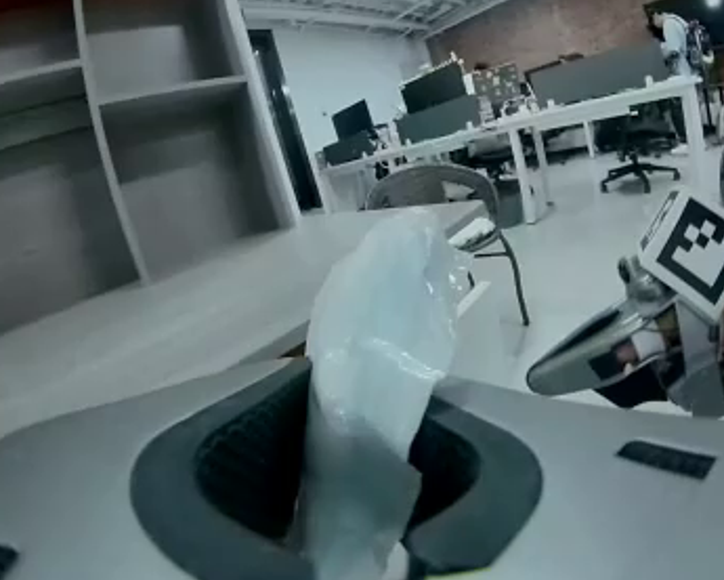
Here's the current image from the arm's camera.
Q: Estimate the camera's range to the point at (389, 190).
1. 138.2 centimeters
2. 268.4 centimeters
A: 1
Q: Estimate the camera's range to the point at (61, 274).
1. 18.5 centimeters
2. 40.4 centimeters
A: 2
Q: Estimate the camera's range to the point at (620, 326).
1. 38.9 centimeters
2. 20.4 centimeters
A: 2
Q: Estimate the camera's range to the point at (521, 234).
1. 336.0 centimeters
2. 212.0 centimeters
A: 2
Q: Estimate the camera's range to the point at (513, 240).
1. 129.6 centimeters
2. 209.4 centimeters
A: 2
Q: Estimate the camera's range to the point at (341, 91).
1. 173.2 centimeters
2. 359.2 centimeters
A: 2
